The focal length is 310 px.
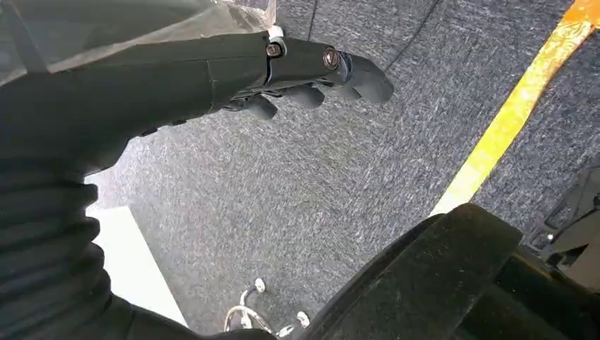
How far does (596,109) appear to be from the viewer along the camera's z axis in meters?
0.588
